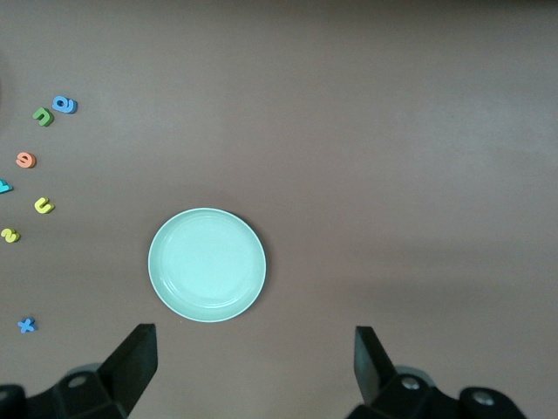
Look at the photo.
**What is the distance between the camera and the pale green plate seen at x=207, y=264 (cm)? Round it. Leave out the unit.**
59

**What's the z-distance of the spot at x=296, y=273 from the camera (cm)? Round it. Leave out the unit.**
59

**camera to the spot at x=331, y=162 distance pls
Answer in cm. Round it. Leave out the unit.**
57

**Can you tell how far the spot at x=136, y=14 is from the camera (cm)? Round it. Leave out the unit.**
54

